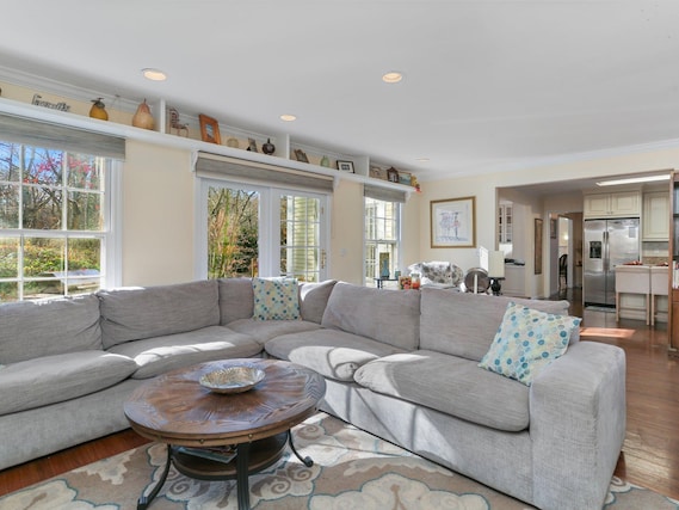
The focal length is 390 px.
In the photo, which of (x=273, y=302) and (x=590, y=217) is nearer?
(x=273, y=302)

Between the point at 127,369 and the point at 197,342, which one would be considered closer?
the point at 127,369

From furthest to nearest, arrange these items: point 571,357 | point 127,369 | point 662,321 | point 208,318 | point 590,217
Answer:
point 590,217 → point 662,321 → point 208,318 → point 127,369 → point 571,357

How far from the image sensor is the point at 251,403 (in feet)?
5.68

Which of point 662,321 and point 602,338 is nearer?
point 602,338

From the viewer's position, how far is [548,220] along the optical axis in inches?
348

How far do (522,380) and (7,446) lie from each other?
8.84 ft

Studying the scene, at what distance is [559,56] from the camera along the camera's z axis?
2.54 m

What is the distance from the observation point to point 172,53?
2561 millimetres

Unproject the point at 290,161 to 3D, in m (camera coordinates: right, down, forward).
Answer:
(-0.57, -1.08, 4.48)

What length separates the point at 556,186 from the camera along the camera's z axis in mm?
6957

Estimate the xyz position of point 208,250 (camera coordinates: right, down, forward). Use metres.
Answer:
(-1.40, -0.05, 4.12)

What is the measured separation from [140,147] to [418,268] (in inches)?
161

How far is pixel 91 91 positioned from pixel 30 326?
1.93m

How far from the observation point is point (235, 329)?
341 cm

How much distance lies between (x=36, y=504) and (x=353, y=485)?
1.47 meters

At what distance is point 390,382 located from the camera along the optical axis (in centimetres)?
220

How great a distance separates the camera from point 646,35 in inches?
89.2

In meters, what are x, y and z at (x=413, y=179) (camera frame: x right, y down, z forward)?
(1.24, -1.26, 6.44)

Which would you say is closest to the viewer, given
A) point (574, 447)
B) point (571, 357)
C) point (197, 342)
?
point (574, 447)

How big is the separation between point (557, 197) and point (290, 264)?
679 centimetres

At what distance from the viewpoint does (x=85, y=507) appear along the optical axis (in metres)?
1.77

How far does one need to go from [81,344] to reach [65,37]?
1998 mm
